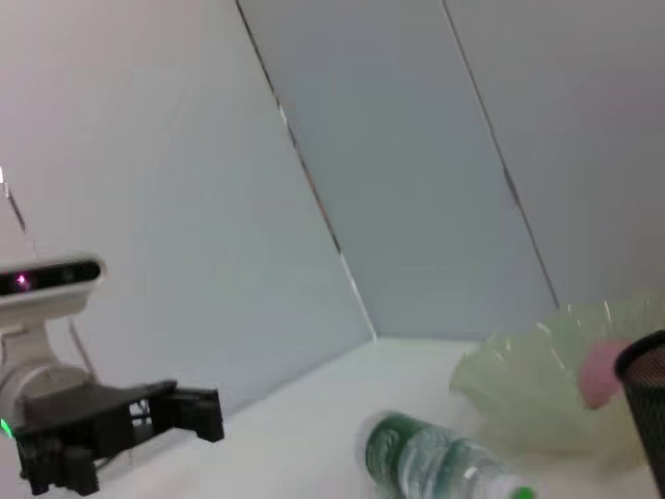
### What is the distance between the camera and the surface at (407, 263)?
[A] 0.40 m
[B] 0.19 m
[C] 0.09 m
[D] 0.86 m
[D]

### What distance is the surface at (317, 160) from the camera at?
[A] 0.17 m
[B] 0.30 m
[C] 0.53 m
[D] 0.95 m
[D]

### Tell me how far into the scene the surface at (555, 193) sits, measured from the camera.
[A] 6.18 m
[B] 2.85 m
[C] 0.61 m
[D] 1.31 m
[C]

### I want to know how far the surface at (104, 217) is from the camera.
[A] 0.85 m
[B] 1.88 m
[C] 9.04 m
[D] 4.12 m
[A]

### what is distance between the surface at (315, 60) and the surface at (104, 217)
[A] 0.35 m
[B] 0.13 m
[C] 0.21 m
[A]

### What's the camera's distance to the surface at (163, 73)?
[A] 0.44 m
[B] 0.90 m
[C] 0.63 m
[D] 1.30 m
[B]

